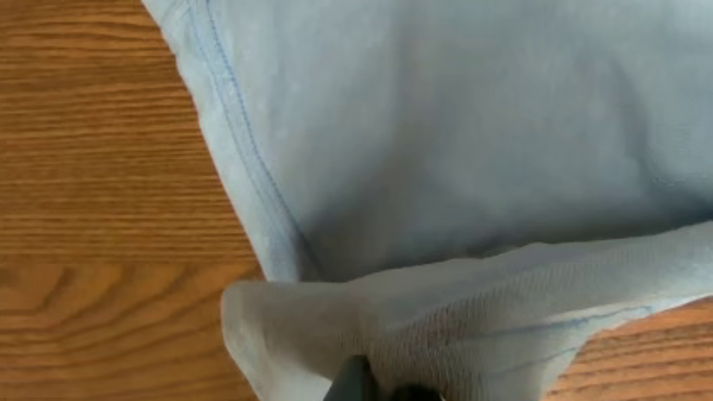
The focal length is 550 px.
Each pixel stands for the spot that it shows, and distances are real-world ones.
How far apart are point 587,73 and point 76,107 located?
0.216 meters

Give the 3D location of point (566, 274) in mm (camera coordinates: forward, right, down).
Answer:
(201, 79, 28)

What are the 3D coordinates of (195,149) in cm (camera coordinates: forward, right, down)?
(24.2, -7.0, -2.2)

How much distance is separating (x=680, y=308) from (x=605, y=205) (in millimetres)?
59

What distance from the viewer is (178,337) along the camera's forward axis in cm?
26.3

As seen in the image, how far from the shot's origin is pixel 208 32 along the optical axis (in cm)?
23.0

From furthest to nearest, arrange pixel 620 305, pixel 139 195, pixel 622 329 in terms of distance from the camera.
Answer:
pixel 139 195, pixel 622 329, pixel 620 305

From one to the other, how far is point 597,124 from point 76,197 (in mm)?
228

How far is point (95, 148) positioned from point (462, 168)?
0.162m

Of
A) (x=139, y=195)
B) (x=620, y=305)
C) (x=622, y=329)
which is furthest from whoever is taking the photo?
(x=139, y=195)

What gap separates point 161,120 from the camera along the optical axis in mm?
242

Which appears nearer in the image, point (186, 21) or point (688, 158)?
point (688, 158)

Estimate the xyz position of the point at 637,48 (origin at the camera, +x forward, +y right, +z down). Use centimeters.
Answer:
(19.8, 10.6, -5.7)

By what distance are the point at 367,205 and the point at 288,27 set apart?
0.260ft

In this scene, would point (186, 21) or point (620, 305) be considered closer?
point (620, 305)

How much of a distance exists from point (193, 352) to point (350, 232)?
100 millimetres

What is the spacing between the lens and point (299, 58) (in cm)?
22.5

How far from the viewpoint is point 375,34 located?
21.7cm

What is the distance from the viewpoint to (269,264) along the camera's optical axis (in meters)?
0.239

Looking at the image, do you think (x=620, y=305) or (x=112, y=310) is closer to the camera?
(x=620, y=305)

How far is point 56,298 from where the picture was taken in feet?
0.887

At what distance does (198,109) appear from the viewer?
0.238 m

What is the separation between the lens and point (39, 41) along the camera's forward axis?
0.800 ft
